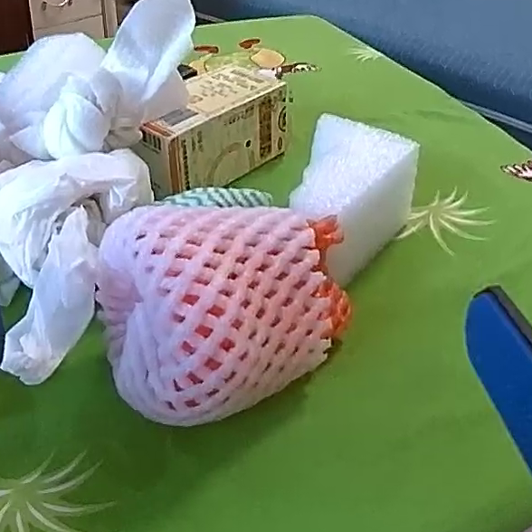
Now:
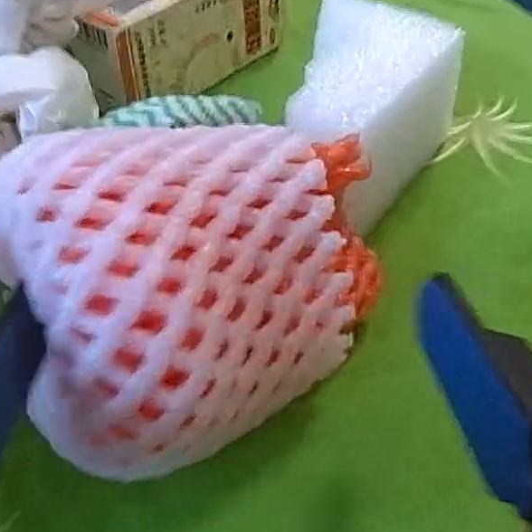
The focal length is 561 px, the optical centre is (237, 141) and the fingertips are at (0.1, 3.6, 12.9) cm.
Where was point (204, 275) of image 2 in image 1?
[241, 292]
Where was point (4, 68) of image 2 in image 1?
[98, 162]
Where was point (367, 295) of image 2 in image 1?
[341, 320]
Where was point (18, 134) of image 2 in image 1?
[101, 207]
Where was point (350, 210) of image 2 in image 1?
[330, 262]
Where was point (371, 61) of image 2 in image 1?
[350, 166]
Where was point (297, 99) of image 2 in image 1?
[297, 192]
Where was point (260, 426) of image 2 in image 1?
[268, 399]
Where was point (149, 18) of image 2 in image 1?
[191, 130]
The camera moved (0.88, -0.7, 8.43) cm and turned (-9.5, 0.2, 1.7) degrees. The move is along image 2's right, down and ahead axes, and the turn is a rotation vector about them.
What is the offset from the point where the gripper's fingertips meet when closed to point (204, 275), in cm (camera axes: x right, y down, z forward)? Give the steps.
Same point in image 1: (241, 292)
Lens distortion: small
Without the rotation = (241, 292) rotated by (9.5, -0.2, -1.7) degrees = (242, 196)
Parallax in y = 196 − 275 = -79 px
Pixels from centre = 196 − 141 = 55 px
Depth = (focal length × move down − pixels from centre × move ahead) / parallax = (561 × (-0.7) − 55 × 8.43) / (-79) = (-392.7 − 463.65) / (-79) = -856.35 / (-79) = 10.8 cm
Right of the camera = (x − centre x) × depth / focal length = (204 − 237) × 10.8 / 561 = -0.6 cm
Down from the camera = (y − centre y) × depth / focal length = (275 − 141) × 10.8 / 561 = 2.6 cm
From the fingertips = (right, down, depth) − fingertips = (-0.6, 2.6, 10.8) − (0.1, 3.6, 12.9) = (-0.7, -1.0, -2.1) cm
Between the fingers? maybe
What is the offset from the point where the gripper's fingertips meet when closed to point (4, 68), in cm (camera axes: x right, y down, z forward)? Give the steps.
Same point in image 1: (98, 162)
Lens distortion: too large to triangulate
Estimated depth ≈ 16.9 cm
Right of the camera ≈ -7.5 cm
Down from the camera ≈ -2.4 cm
From the fingertips = (right, down, depth) − fingertips = (-7.5, -2.4, 16.9) − (0.1, 3.6, 12.9) = (-7.6, -6.0, 4.0) cm
Between the fingers? no
